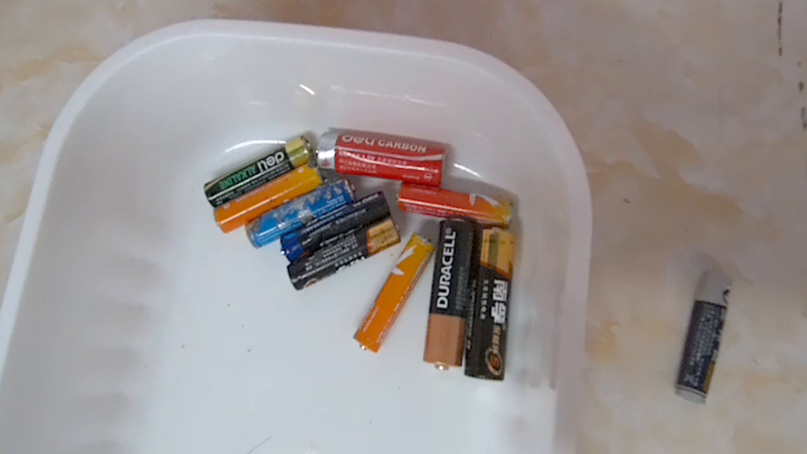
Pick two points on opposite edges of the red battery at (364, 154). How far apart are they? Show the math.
True size: about 5.0 cm
Edge pixels: (317, 148), (446, 165)
Apparent size = sqrt((446 - 317)^2 + (165 - 148)^2) = 130 px
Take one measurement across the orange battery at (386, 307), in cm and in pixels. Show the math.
True size: about 4.4 cm
Edge pixels: (364, 347), (425, 239)
Apparent size = sqrt((425 - 364)^2 + (347 - 239)^2) = 124 px
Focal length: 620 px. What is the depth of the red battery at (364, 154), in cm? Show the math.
Distance from the camera = focal length * true size / apparent size = 620 * 5.0 / 130 = 23.8 cm
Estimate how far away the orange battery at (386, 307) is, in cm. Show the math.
Distance from the camera = focal length * true size / apparent size = 620 * 4.4 / 124 = 22.0 cm
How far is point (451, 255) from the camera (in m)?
0.226
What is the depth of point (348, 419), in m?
0.227
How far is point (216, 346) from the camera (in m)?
0.237
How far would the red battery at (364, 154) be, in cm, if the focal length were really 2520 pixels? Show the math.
Distance from the camera = focal length * true size / apparent size = 2520 * 5.0 / 130 = 96.9 cm
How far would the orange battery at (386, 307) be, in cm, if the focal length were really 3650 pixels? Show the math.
Distance from the camera = focal length * true size / apparent size = 3650 * 4.4 / 124 = 129.5 cm
